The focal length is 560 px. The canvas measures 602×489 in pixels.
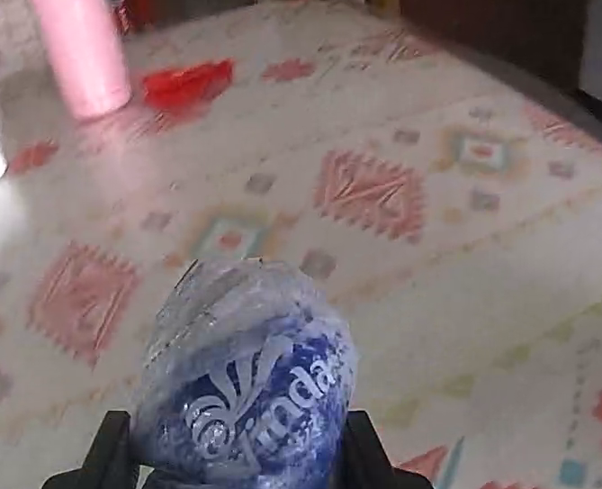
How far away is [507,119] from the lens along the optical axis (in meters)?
0.406

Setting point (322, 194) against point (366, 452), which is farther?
point (322, 194)

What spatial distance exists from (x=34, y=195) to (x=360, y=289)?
269mm

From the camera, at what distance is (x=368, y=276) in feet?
0.957

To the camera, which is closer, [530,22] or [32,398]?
[32,398]

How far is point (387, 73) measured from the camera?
483 mm

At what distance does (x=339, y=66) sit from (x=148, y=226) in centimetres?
26.3

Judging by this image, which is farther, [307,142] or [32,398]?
[307,142]

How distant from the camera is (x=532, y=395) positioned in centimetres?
22.5

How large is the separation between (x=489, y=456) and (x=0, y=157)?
423 millimetres

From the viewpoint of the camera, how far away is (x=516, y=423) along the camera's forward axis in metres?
0.215

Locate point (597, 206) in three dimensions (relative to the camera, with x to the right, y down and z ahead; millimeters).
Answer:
(190, -27, 318)

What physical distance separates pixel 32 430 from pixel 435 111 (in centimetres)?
35.9

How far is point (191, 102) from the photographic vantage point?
1.578 ft

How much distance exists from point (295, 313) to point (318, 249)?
202 mm

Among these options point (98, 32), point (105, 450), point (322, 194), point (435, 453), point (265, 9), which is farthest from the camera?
point (265, 9)

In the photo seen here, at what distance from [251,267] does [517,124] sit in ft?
1.130

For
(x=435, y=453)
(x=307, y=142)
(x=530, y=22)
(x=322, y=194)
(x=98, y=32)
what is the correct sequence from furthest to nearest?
(x=530, y=22) > (x=98, y=32) > (x=307, y=142) > (x=322, y=194) > (x=435, y=453)

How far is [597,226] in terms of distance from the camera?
0.304 metres

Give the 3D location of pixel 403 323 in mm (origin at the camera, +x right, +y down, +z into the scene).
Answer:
(50, 38, 264)

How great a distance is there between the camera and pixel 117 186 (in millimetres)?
388

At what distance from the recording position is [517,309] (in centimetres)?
26.3

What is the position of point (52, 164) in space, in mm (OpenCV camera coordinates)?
(-209, -71, 433)
